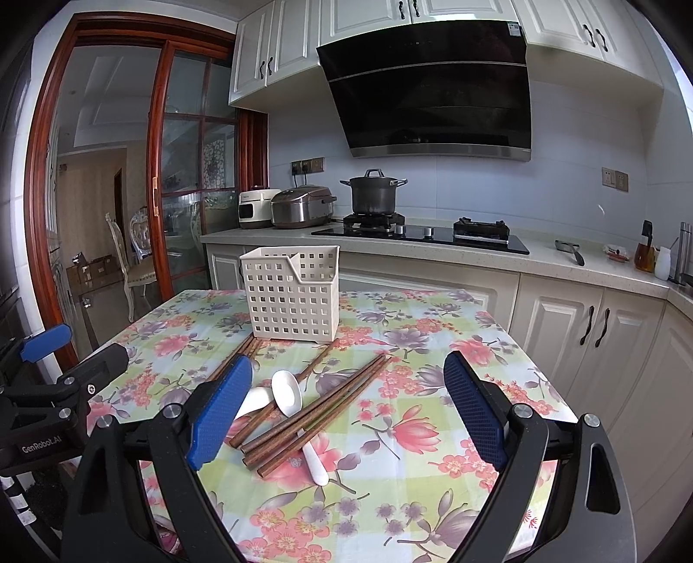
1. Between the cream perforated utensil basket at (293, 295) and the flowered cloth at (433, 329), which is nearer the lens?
The cream perforated utensil basket.
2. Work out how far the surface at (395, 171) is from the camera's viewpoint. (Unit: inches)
Around 51.6 in.
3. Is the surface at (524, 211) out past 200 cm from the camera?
No.
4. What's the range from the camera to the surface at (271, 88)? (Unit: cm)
Around 116.4 cm.
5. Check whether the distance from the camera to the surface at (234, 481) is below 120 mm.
No.
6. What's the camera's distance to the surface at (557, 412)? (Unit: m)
Around 0.234 m.
